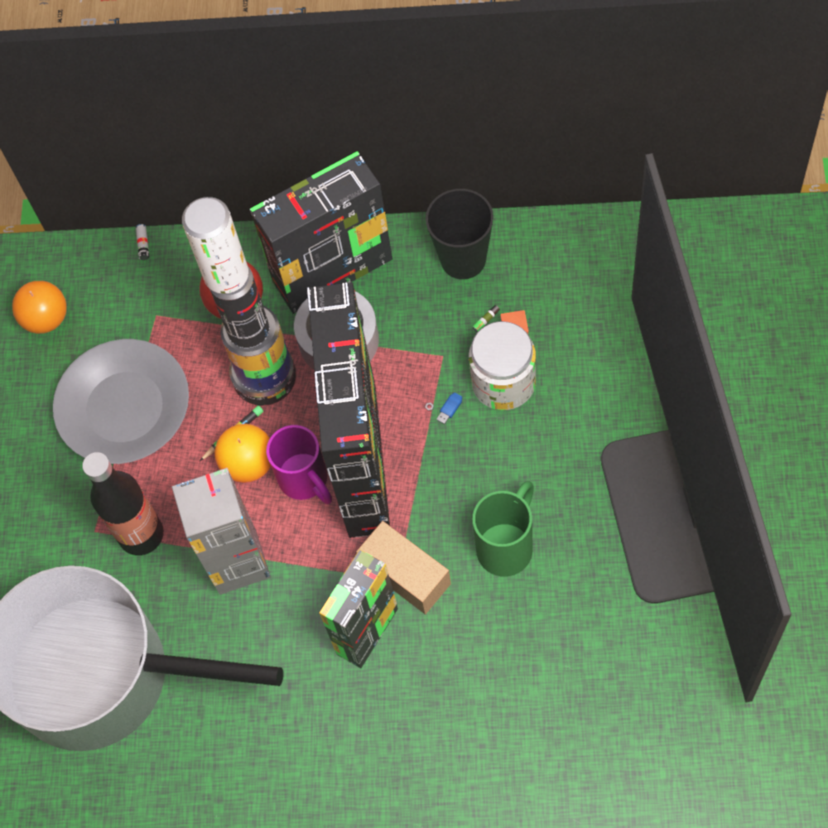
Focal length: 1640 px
How far is the spot at (281, 161) from me, looking through this camera, in m? No need to be exact.
I'd estimate 2.5 m.

Determine whether the cup near (460, 228) is located at a distance greater than 1 m from the camera.
yep

Compute the depth of the jar near (503, 365) in camera coordinates. In m, please. No need to be exact.
About 2.0 m from the camera.

Distance of the spot at (694, 398) from the lens, in m? No need to be exact.
1.8 m.

The jar near (503, 365) to the spot at (277, 265), how far, in m? No need to be exact.
They're about 0.3 m apart.

So how far is the cup near (460, 228) from the plate near (121, 401), in m? No need to be exact.
It's about 0.5 m.

Can you tell how far the battery near (486, 318) is from the camera, in m? No need to be exact.
The battery near (486, 318) sits about 2.2 m away.

